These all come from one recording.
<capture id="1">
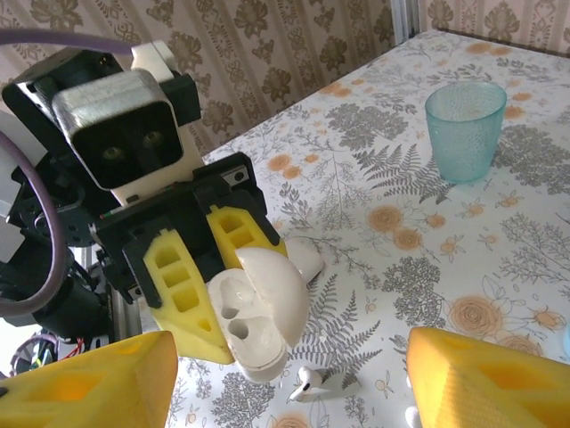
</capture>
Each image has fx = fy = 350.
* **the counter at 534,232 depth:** 13.5 in
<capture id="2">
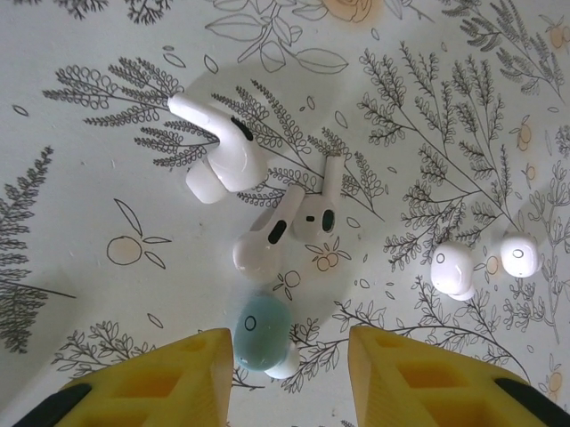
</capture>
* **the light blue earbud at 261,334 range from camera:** 4.0 in
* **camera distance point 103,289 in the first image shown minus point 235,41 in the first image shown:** -6.8 in
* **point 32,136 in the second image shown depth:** 3.2 in
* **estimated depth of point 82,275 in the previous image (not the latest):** 18.1 in
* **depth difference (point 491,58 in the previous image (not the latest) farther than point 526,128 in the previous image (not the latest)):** 5.2 in
